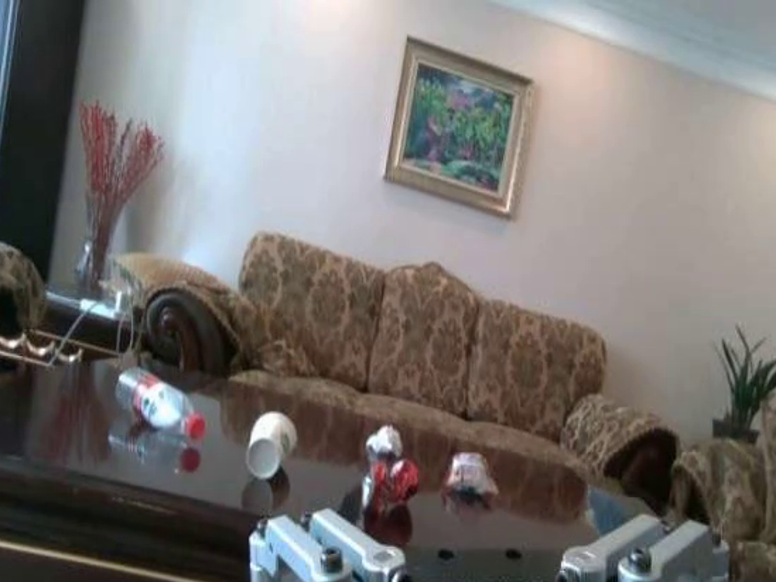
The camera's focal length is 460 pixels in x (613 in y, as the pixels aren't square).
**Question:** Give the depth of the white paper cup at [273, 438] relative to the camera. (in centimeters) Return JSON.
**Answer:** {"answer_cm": 82.4}

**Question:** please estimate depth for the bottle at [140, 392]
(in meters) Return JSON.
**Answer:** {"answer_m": 0.919}

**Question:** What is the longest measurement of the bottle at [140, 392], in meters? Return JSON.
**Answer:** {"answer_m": 0.210}

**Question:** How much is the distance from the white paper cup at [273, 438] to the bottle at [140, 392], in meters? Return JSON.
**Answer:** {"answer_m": 0.326}

